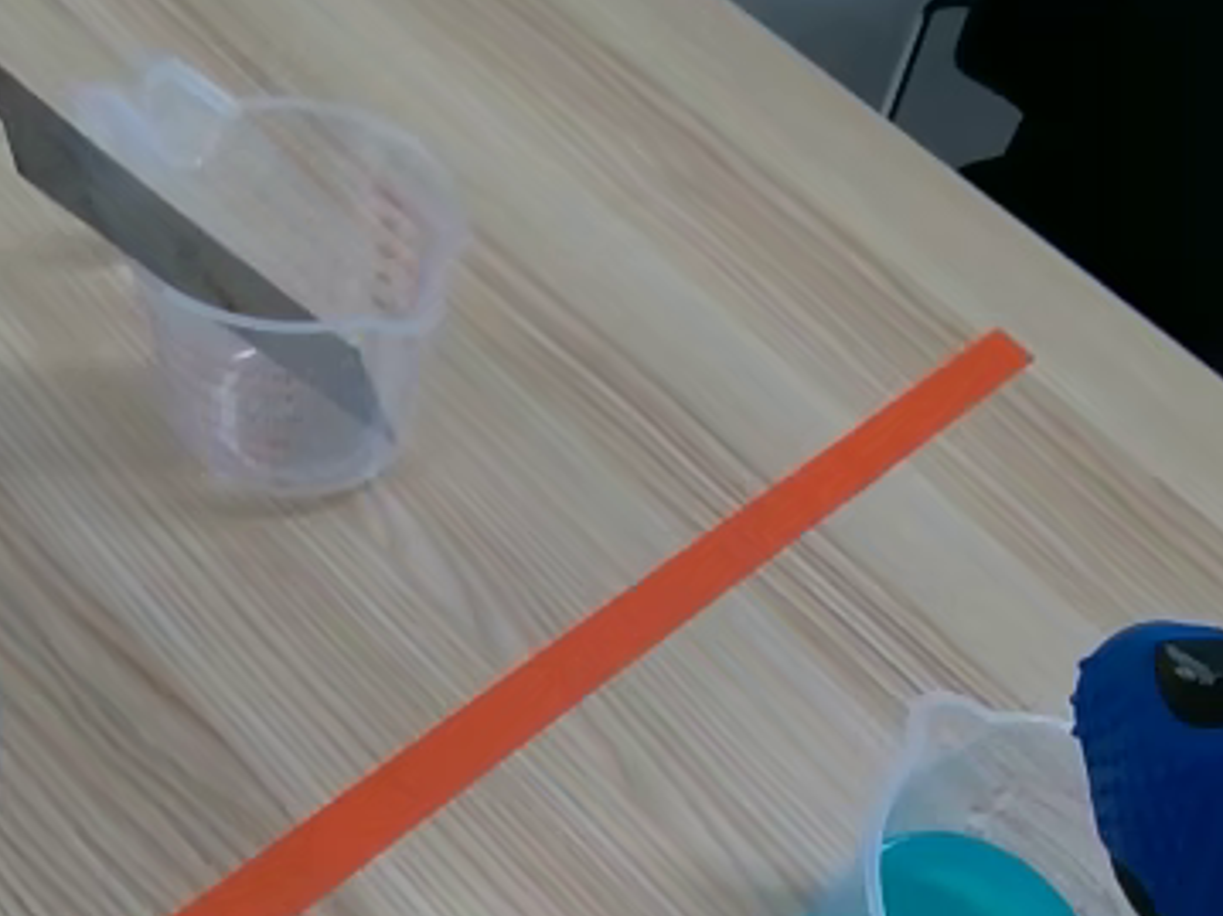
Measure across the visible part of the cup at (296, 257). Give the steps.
True size ≈ 11.4 cm
Endpoints: (247, 99), (367, 482)
Size in the image = √((367 − 247)² + (482 − 99)²) = 401 px
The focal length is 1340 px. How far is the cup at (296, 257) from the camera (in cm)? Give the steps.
Depth = focal length × true size ÷ size in the image = 1340 × 11.4 ÷ 401 = 38.1 cm
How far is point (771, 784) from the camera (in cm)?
39.6
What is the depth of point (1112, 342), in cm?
53.8
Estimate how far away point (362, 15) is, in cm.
54.8
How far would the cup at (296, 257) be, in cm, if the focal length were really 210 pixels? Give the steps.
Depth = focal length × true size ÷ size in the image = 210 × 11.4 ÷ 401 = 6.0 cm
